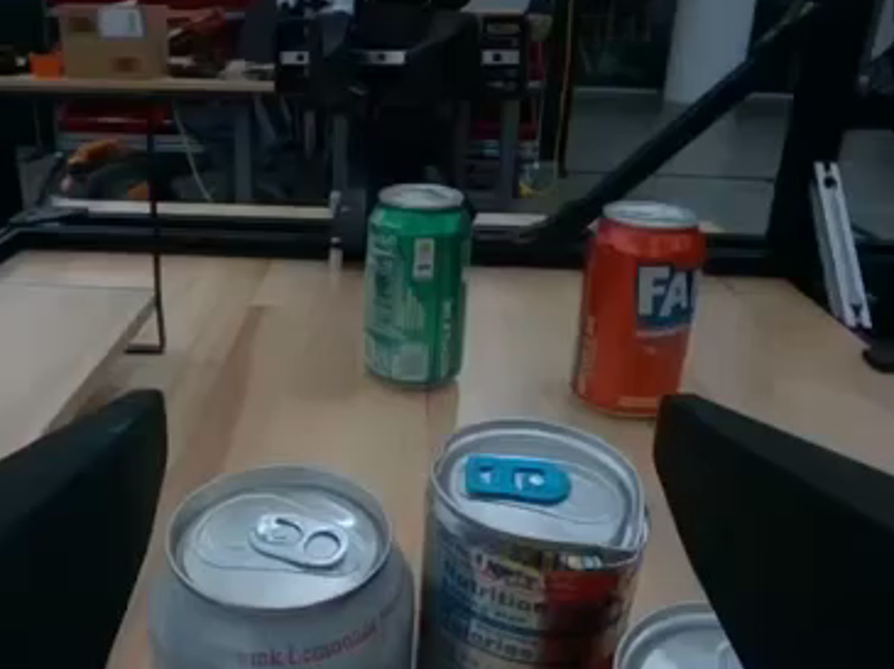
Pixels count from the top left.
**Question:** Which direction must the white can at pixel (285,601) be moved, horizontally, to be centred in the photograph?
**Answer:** right

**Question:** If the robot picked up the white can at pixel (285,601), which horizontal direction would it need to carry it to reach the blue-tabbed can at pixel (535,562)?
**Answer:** right

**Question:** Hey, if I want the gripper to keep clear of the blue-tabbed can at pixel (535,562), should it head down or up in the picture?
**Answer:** up

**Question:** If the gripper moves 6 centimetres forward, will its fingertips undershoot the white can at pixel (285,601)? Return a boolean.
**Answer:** False

